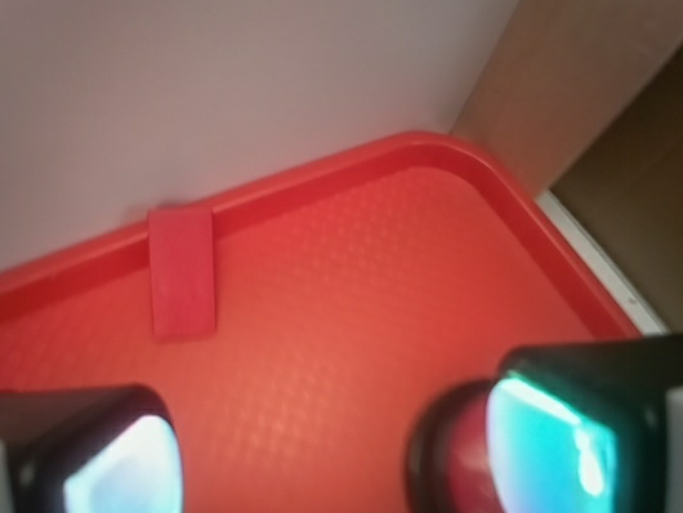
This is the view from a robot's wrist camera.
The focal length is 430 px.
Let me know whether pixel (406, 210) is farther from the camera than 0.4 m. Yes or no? No.
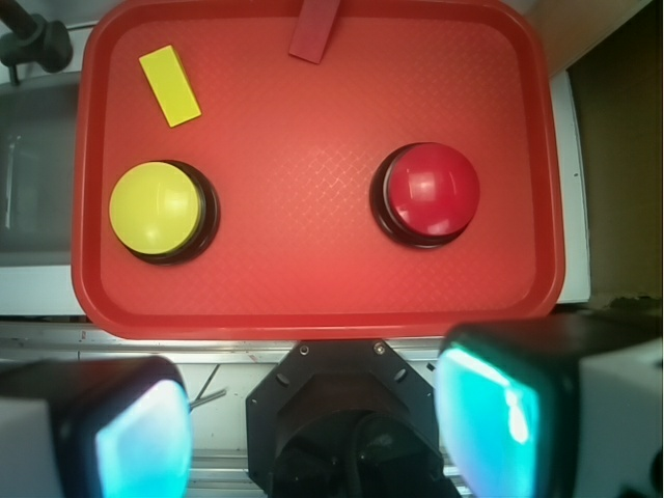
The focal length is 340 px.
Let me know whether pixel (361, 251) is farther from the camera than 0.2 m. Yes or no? Yes.
